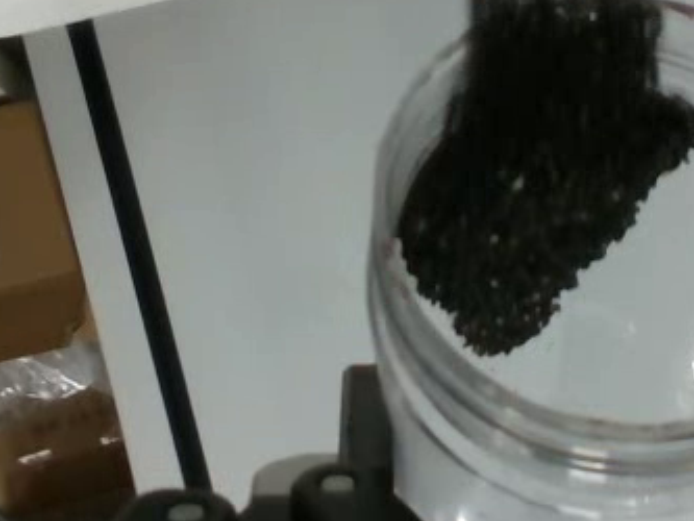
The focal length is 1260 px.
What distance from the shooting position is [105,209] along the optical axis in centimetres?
100.9

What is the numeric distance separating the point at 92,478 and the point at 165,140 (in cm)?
71.6

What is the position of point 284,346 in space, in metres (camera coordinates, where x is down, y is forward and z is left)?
(0.071, 1.034, 0.051)

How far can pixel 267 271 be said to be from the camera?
1032 mm

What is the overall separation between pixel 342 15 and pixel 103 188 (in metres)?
0.235

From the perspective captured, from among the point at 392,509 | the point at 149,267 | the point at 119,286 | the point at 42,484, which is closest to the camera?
the point at 392,509

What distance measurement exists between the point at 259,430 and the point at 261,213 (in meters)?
0.180

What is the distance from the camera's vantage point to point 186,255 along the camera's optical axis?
1.042 m

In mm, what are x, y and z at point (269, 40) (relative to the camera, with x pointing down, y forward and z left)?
(-177, 1018, 62)

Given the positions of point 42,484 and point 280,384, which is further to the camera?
point 42,484

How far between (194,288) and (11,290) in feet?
0.747

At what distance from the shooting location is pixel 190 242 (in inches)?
40.97

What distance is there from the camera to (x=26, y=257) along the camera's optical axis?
1180 mm

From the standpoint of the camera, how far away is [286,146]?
102.3 cm

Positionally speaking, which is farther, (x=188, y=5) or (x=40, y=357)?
(x=40, y=357)

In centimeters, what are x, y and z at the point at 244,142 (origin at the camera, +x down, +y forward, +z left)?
(-9.6, 102.8, 8.3)

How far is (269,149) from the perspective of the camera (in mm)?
1025

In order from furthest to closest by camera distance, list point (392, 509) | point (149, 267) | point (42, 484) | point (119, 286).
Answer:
1. point (42, 484)
2. point (119, 286)
3. point (149, 267)
4. point (392, 509)

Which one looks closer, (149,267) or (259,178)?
(149,267)

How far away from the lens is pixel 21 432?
63.83 inches

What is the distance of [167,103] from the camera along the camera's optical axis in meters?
1.034

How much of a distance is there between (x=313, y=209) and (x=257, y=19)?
0.521ft

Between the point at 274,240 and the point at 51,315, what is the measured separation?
29.5 cm
